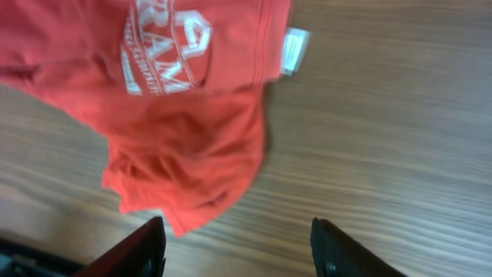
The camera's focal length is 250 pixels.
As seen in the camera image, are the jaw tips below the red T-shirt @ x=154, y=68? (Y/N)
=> Y
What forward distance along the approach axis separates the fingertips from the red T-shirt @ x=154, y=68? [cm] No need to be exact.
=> ~17 cm
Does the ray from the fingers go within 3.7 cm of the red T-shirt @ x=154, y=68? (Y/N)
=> N
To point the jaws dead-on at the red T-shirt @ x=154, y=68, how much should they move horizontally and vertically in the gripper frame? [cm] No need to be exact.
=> left: 9 cm; up: 3 cm
